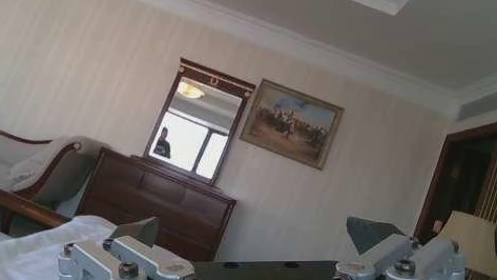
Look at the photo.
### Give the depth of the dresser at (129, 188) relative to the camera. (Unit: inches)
129.5

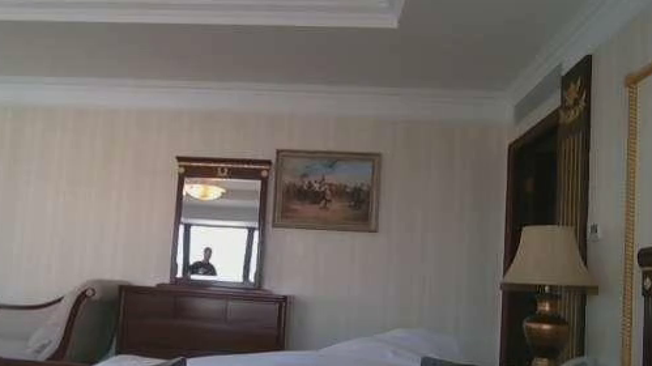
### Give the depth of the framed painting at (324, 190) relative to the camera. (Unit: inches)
155.6

